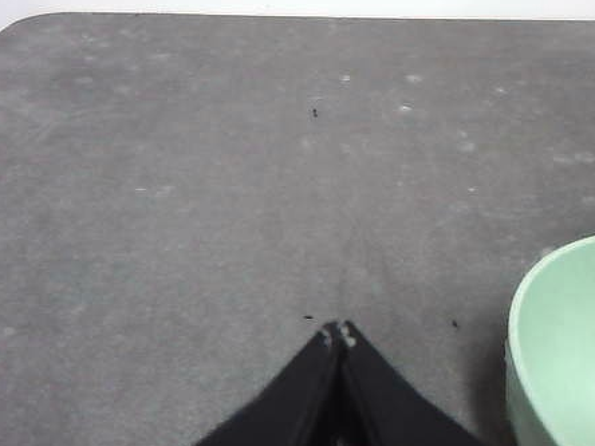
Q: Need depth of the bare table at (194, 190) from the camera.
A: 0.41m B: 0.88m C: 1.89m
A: A
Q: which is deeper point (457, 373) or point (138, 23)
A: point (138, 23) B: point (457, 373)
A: A
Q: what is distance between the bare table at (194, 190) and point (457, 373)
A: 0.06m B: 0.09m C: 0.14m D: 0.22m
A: D
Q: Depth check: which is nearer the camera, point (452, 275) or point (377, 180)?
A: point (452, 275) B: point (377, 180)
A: A
